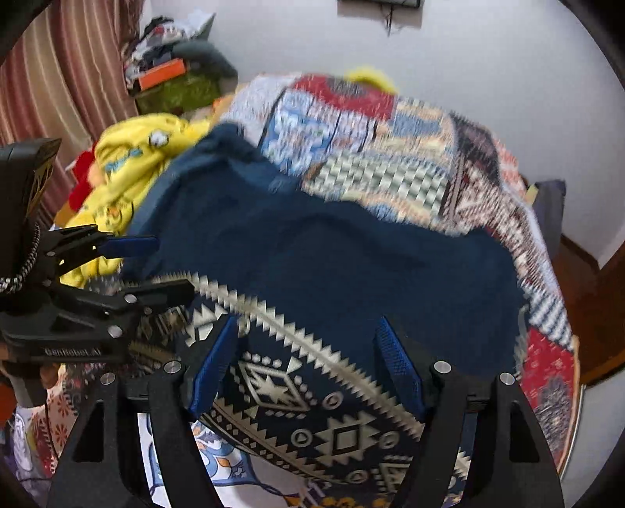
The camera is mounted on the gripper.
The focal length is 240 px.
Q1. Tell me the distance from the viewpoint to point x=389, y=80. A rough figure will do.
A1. 921mm

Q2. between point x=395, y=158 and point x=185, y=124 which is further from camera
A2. Point x=185, y=124

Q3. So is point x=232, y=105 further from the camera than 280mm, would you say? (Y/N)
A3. Y

